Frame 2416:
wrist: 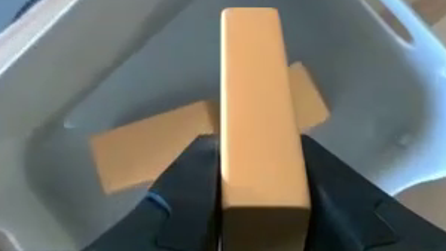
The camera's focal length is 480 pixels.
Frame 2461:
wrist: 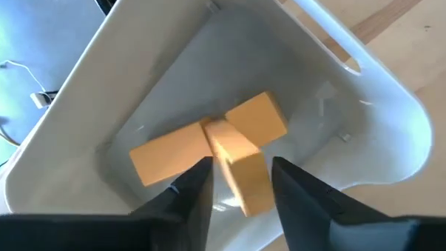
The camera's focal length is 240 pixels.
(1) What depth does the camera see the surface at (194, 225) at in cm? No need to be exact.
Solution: 6 cm.
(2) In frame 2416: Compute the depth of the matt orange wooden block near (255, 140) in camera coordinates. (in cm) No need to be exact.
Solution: 10 cm.
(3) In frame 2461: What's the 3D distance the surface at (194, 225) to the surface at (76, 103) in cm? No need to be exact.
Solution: 11 cm.
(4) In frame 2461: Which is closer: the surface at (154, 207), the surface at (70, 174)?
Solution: The surface at (154, 207).
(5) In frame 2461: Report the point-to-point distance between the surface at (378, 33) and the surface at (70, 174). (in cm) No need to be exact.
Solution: 24 cm.
